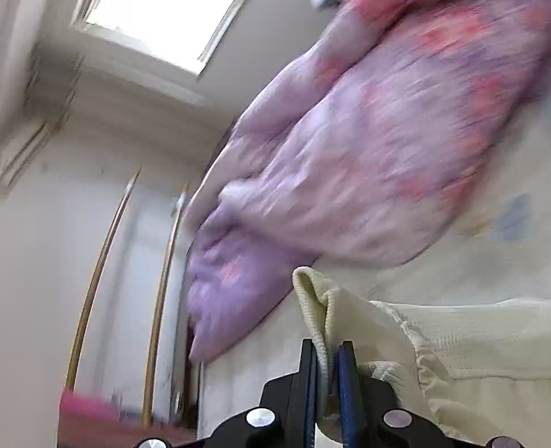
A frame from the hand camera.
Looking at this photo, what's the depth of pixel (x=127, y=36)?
2.82 metres
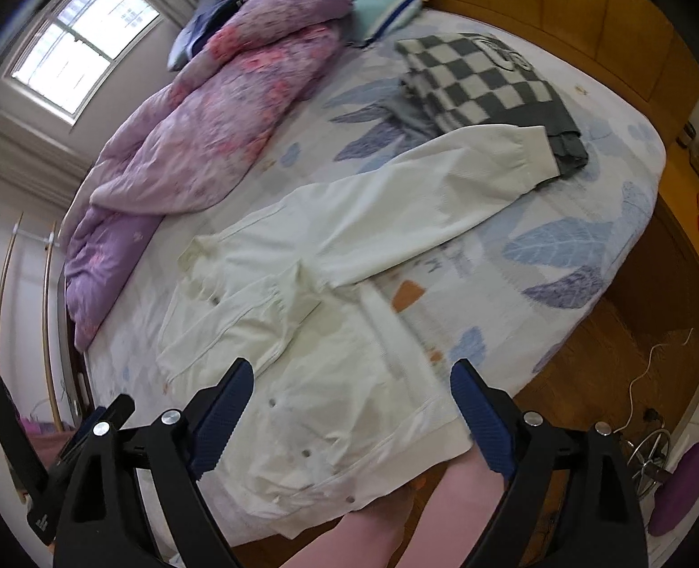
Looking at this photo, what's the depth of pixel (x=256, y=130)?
0.57 metres
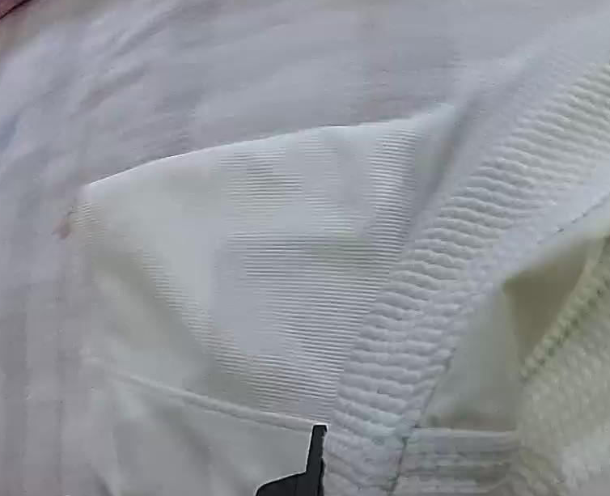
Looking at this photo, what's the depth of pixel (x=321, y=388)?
0.26 metres
